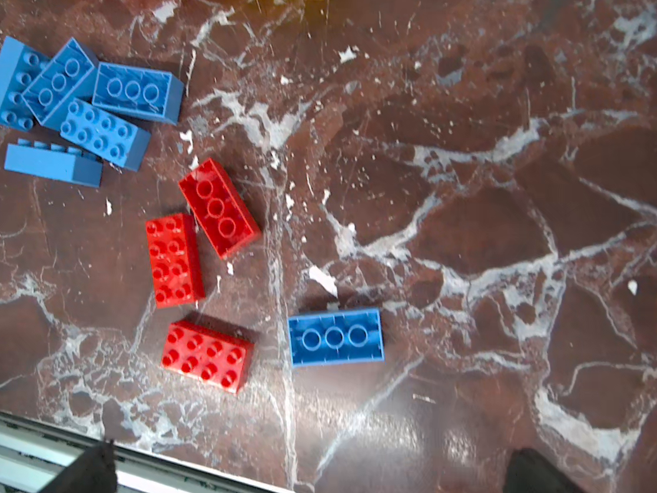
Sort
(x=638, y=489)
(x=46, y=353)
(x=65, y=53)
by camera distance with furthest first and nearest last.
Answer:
1. (x=46, y=353)
2. (x=65, y=53)
3. (x=638, y=489)

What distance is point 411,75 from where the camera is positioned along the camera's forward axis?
0.953 feet

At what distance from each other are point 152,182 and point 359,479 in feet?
0.876

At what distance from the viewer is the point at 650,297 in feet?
0.887

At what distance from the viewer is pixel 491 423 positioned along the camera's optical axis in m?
0.283

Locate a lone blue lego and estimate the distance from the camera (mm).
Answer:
[335, 337], 280 mm

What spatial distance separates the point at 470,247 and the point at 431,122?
0.087m

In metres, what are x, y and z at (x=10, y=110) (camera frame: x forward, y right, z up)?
(0.308, -0.262, 0.105)

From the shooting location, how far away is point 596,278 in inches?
10.81

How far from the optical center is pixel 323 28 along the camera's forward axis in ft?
0.982

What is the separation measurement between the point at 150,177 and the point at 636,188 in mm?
350

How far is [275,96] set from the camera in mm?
304

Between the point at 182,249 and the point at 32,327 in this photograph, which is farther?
the point at 32,327

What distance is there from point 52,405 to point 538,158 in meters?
0.424

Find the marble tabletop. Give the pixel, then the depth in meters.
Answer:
[611, 189], 0.274 meters

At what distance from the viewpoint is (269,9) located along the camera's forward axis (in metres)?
0.305

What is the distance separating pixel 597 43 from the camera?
0.275 meters

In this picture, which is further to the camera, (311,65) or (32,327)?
(32,327)

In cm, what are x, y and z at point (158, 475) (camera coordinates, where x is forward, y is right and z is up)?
(32.2, -14.1, -17.5)
